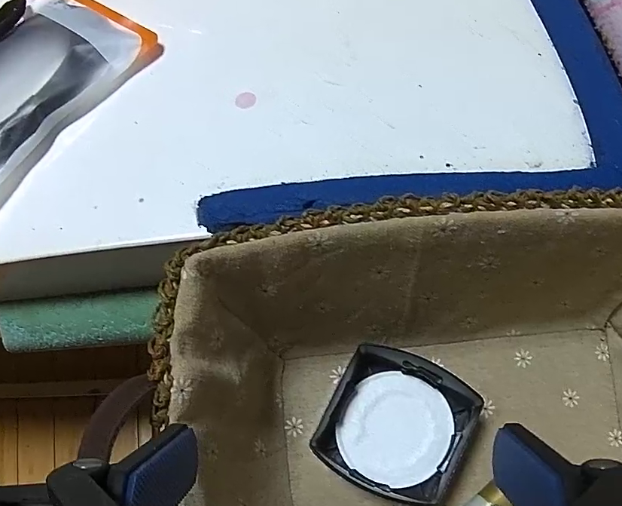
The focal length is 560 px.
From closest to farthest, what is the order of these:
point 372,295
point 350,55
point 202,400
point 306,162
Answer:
point 202,400
point 372,295
point 306,162
point 350,55

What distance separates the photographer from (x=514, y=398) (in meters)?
0.252

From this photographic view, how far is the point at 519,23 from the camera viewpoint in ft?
0.933

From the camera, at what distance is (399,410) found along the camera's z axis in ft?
0.809

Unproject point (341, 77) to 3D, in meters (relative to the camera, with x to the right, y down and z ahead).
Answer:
(0.014, -0.088, 0.273)

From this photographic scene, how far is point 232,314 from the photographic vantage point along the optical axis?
22.2cm

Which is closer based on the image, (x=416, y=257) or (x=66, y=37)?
(x=416, y=257)

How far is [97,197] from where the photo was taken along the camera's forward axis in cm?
25.5

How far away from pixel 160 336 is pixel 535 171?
6.96 inches

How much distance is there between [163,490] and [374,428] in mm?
149

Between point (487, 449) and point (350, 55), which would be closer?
point (487, 449)

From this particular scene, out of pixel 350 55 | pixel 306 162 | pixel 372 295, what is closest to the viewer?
pixel 372 295

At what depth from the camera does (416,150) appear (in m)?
0.251

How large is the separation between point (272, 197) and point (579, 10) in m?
0.211

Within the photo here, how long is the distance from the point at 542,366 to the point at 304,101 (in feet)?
0.574

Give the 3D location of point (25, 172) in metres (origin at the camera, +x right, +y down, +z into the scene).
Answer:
(-0.148, -0.044, 0.263)

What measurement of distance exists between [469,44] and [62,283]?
0.245 metres

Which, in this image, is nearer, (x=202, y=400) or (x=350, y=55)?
(x=202, y=400)

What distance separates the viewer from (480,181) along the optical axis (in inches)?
9.41

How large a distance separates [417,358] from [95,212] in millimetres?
164

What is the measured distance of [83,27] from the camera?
28.4 centimetres

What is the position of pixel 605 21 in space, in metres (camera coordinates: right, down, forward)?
(0.163, -0.135, 0.268)

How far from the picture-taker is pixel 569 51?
0.269m
